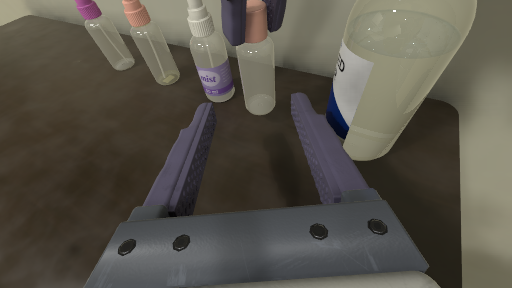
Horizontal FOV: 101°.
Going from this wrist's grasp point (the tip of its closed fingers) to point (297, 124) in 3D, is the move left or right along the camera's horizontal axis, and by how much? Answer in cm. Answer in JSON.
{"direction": "right", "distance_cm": 3.0}

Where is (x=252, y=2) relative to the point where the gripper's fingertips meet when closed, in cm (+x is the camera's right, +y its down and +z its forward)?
(0.0, -7.5, -1.0)

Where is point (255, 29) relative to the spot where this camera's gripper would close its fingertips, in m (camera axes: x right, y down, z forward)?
(0.002, -0.055, -0.010)

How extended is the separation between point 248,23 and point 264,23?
13 mm

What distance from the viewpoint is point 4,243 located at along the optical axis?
0.601ft

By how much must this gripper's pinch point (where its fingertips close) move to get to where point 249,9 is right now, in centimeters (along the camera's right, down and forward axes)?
(-0.2, -6.6, -1.7)

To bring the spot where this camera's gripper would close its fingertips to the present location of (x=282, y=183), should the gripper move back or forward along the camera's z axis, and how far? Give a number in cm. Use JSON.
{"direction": "forward", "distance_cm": 2.6}

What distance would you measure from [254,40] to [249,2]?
2.6 centimetres

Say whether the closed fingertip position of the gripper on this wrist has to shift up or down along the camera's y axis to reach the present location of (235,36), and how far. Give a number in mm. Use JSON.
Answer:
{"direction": "up", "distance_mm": 48}

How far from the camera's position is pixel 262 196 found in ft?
0.612

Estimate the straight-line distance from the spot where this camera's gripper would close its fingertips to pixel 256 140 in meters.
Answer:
0.064

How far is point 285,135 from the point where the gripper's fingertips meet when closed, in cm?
7.1

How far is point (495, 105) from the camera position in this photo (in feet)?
0.731

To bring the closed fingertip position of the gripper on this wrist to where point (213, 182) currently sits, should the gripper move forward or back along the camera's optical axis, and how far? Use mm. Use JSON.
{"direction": "forward", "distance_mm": 34}

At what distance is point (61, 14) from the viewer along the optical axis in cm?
49.5

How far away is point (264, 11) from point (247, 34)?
0.75 inches

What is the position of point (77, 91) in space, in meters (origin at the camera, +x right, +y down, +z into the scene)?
(-0.262, -0.077, 0.313)

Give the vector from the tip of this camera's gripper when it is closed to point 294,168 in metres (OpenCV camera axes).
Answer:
(0.039, 0.051, 0.035)

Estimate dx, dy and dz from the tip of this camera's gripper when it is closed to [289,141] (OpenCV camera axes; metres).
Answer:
(0.037, 0.025, 0.054)

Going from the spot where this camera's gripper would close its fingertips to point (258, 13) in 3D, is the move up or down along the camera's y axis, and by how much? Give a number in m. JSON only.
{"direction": "up", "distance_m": 0.062}
